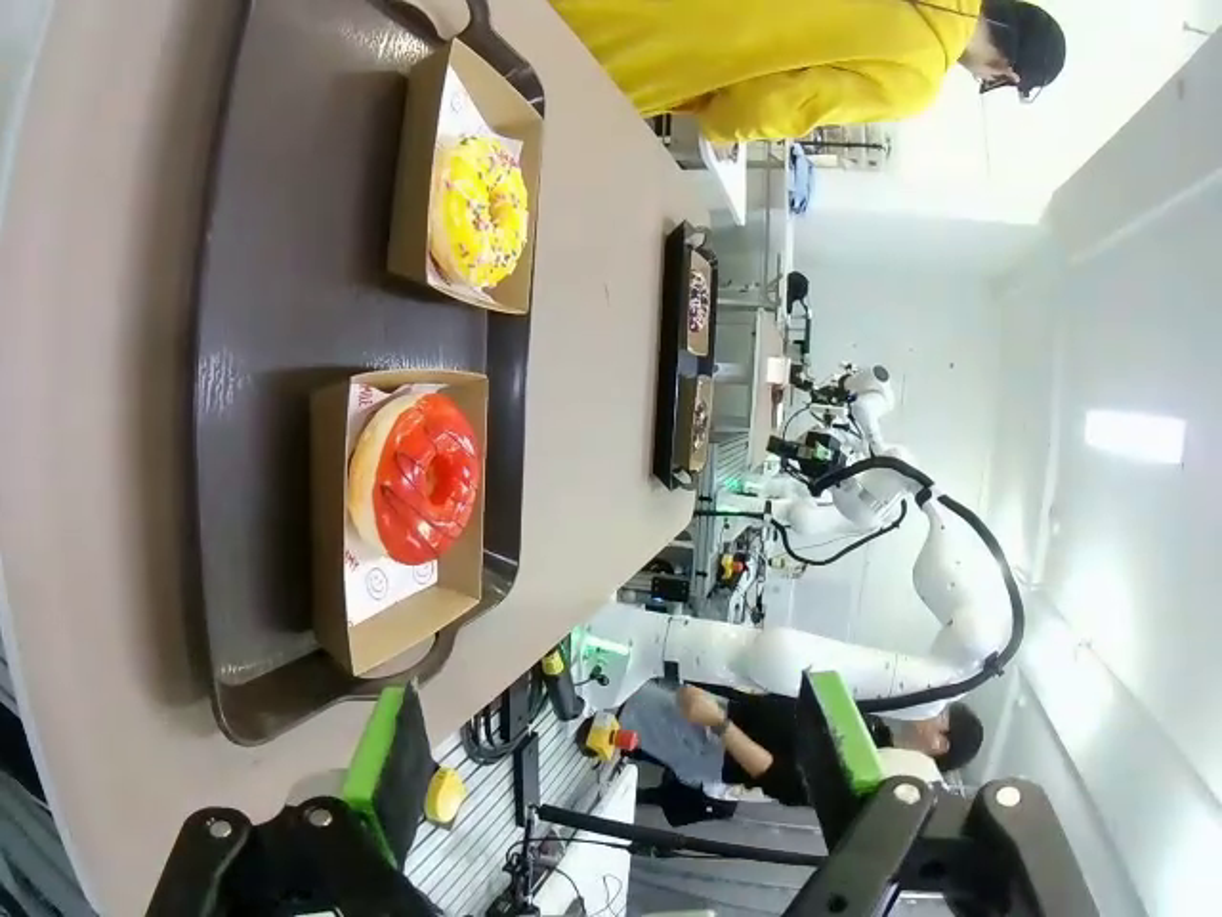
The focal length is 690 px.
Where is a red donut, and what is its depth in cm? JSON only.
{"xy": [413, 469], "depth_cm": 33.5}
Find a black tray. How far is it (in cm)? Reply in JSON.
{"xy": [298, 306], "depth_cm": 29.8}
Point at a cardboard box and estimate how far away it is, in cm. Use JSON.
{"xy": [503, 106], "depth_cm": 41.3}
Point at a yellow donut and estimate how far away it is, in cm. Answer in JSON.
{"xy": [478, 214], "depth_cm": 36.8}
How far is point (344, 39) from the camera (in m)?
0.291
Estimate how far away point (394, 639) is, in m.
0.359
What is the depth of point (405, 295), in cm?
37.8
